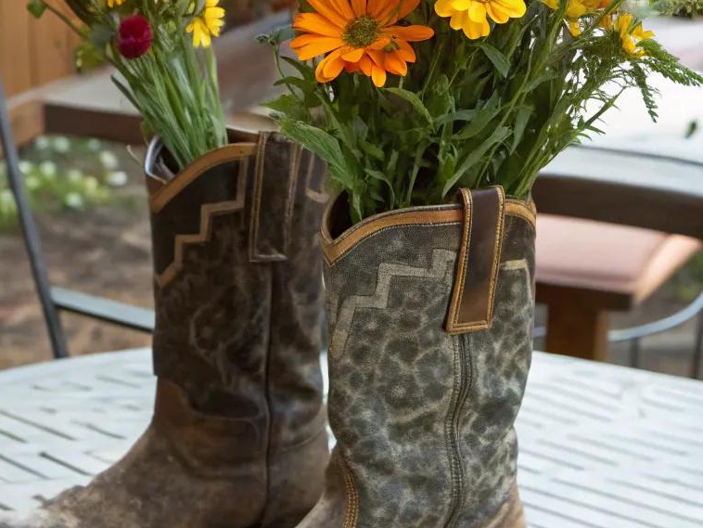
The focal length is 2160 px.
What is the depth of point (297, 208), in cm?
149.9
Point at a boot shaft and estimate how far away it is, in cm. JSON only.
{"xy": [427, 367], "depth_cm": 134.4}
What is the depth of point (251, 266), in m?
1.50
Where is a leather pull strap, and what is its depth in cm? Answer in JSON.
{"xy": [477, 260], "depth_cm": 132.8}
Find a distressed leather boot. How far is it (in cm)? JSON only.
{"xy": [381, 492], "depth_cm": 135.9}
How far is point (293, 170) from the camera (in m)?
1.49
